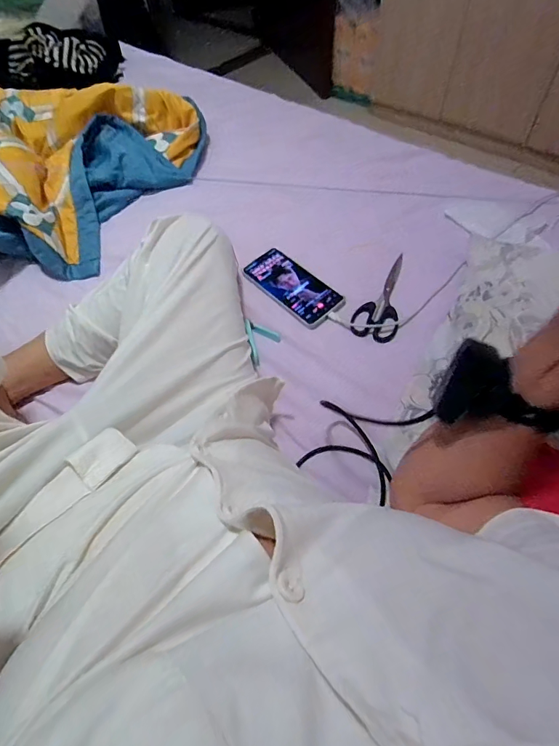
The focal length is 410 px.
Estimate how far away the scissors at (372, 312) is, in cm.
62.8
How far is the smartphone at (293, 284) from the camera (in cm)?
64.9
